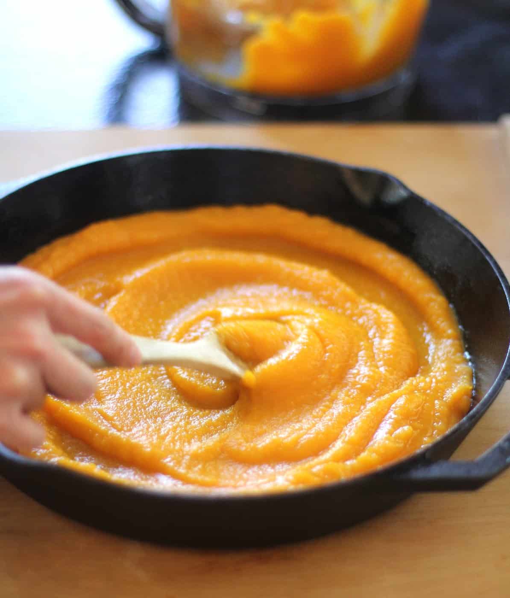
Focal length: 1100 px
If I'm looking through this camera, how far away is the wooden spoon near (170,354) in inches? Answer in JSON.
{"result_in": 22.5}

How far into the scene is the spot at pixel (125,297), counting from the camera in inches? Answer in JSON.
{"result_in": 26.7}

Estimate the real-world distance between the wooden spoon near (170,354) and the orange squash puree near (291,335). I need it in inches. Answer in JSON.
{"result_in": 3.8}

In this picture, how far from the camera is the spot at pixel (476,388) in inches? Answer in JSON.
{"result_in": 24.8}

Guess how far the orange squash puree near (291,335) is from the lens. I need it in inches. Answer in JSON.
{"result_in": 25.3}

The spot at pixel (147,411) is how far from the camera in inches? Answer in JSON.
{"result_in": 24.1}

